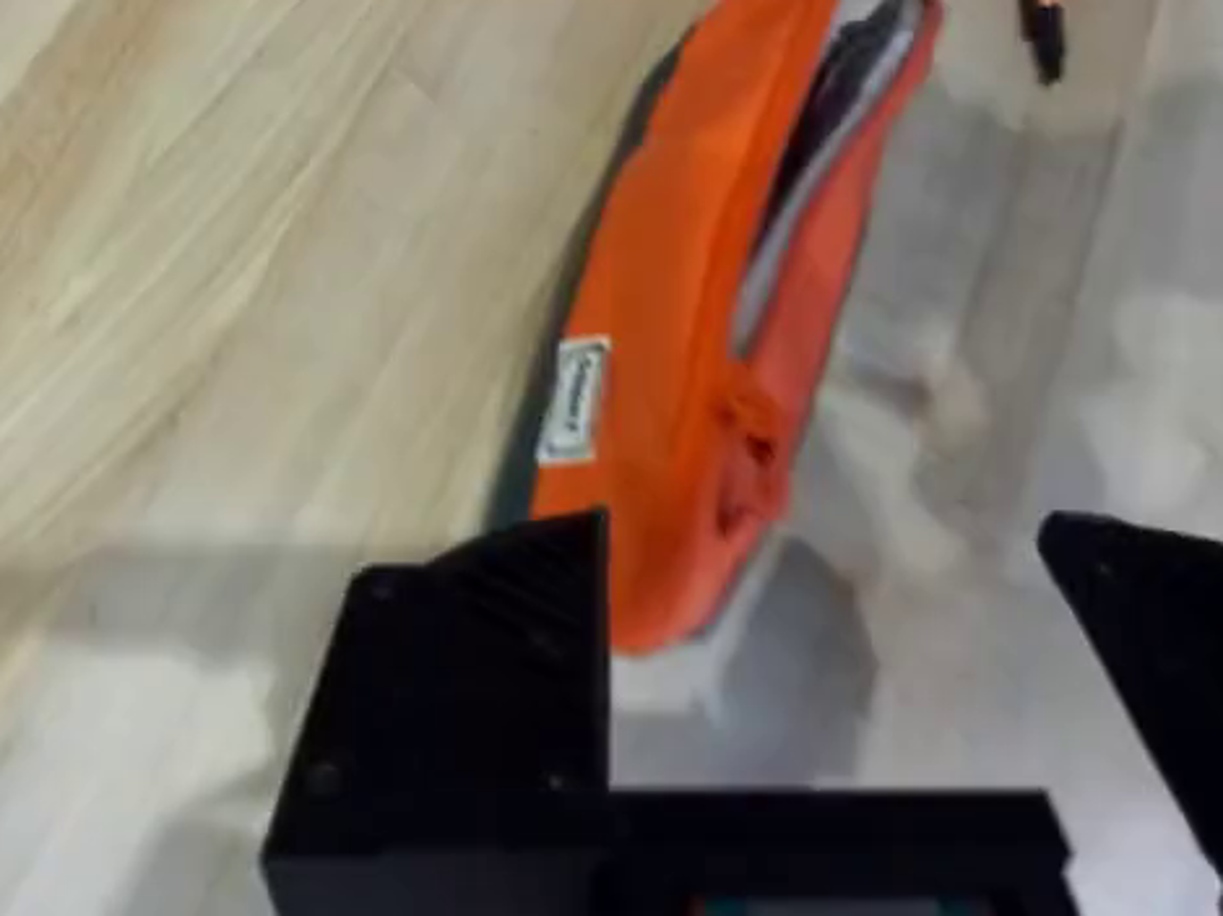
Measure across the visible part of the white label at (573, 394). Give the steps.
Real size ≈ 3.7 cm
Opposite edges: (564, 462), (581, 338)
Size in the image = √((581 − 564)² + (462 − 338)²) = 125 px
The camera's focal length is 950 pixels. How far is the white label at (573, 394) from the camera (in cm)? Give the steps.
Distance from the camera = focal length × real size ÷ size in the image = 950 × 3.7 ÷ 125 = 28.1 cm
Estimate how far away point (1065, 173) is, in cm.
39.0
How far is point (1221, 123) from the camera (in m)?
0.420
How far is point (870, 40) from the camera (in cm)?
27.3
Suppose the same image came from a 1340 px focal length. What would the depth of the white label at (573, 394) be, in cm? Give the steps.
Distance from the camera = focal length × real size ÷ size in the image = 1340 × 3.7 ÷ 125 = 39.7 cm
